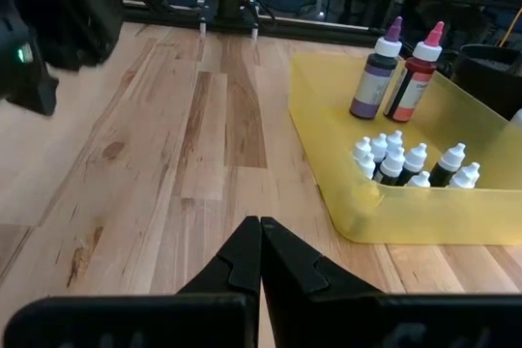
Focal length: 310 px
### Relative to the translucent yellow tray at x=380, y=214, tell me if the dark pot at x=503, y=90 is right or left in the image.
right

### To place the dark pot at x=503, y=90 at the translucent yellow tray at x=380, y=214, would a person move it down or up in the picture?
down

